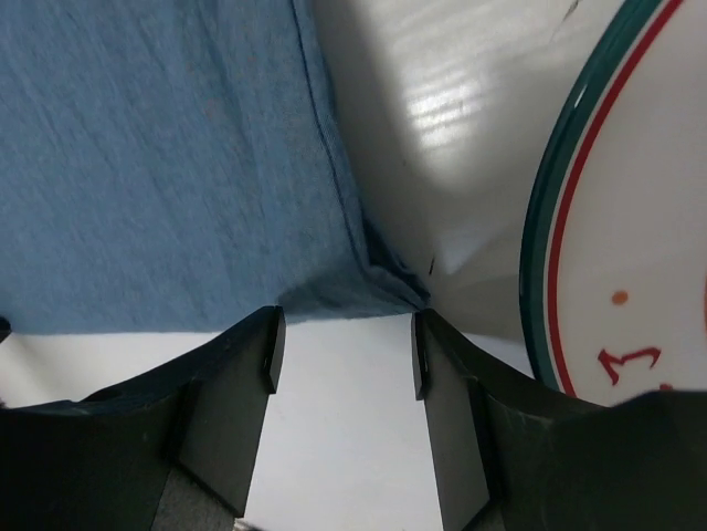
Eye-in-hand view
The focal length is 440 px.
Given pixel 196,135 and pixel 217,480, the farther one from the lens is pixel 196,135.
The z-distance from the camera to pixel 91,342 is 31.9 cm.
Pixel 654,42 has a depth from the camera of 8.5 cm.
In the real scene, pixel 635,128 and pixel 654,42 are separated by 1.7 cm, point to point.
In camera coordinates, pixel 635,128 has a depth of 9.3 cm.
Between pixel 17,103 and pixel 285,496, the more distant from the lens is pixel 285,496.
